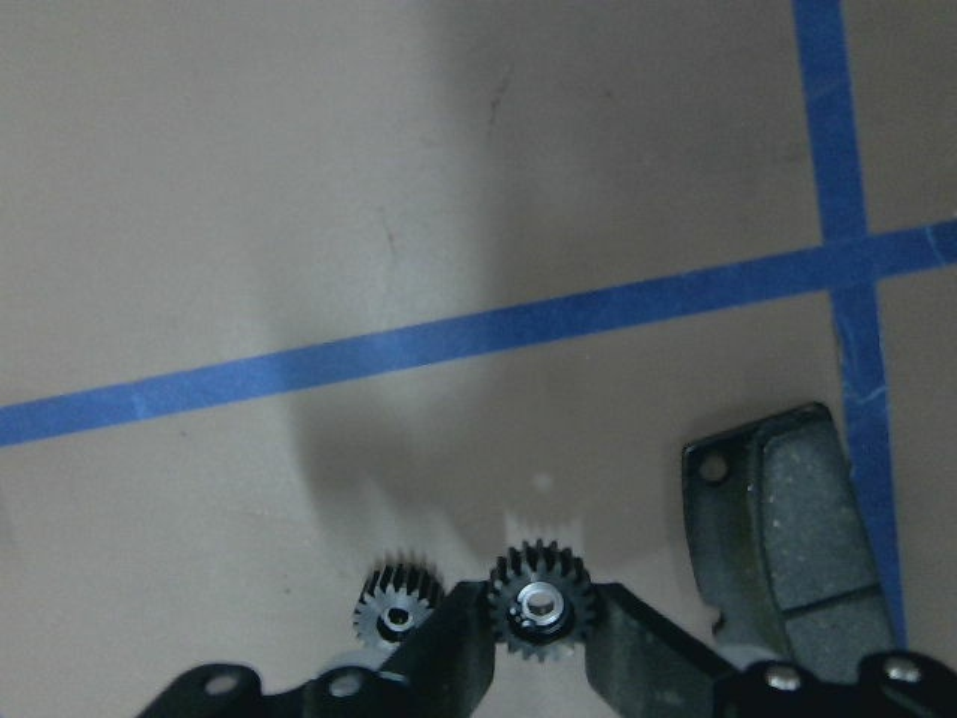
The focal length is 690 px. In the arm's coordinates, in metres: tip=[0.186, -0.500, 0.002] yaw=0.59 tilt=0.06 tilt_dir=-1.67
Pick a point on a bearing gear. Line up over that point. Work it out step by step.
Bearing gear: at (543, 599)
Spot straight below the gripper: (536, 610)
Offset right in the picture ~ 0.001 m
Offset up in the picture ~ 0.012 m
Picture right, in the arm's axes = (cos(yaw), sin(yaw)) = (cos(0.59), sin(0.59)) = (0.831, 0.556)
Picture up, in the arm's axes = (-sin(yaw), cos(yaw)) = (-0.556, 0.831)
Move = offset right * picture right + offset up * picture up = 0.001 * (0.831, 0.556) + 0.012 * (-0.556, 0.831) = (-0.006, 0.011) m
Goal = tip + move = (0.186, -0.500) + (-0.006, 0.011) = (0.180, -0.489) m
Distance to move = sqrt((-0.006)**2 + 0.011**2) = 0.013 m
Lined up before moving (within 0.02 m)? 0.013 < 0.02, so yes
